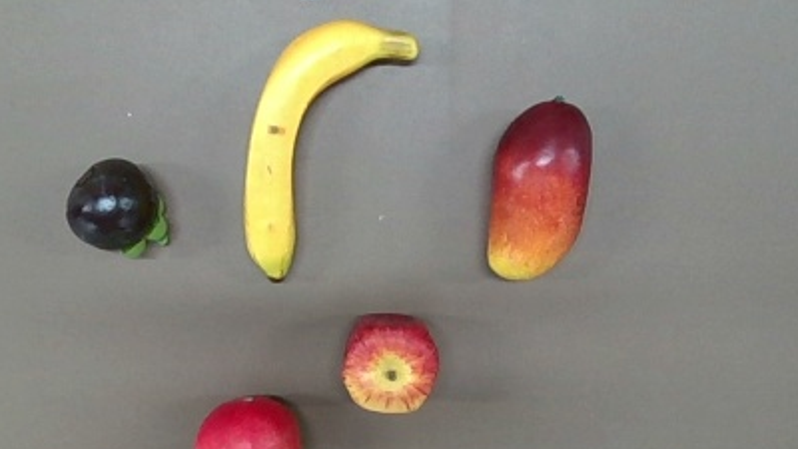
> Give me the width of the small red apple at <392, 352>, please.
Close to 63 millimeters.
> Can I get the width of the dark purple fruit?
Probably around 57 millimeters.
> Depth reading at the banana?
About 506 millimeters.
